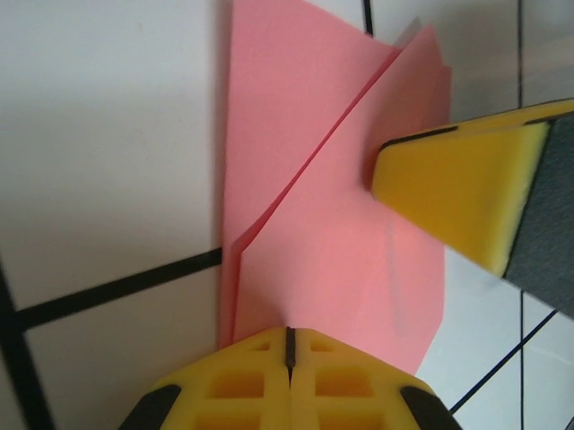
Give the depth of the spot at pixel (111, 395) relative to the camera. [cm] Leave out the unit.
7.2
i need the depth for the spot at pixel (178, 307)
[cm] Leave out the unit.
7.9
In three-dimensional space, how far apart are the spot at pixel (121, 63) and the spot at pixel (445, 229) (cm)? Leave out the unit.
8.0
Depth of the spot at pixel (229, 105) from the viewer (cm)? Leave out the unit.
8.1
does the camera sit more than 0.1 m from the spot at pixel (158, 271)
no
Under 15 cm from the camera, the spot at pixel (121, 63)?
yes
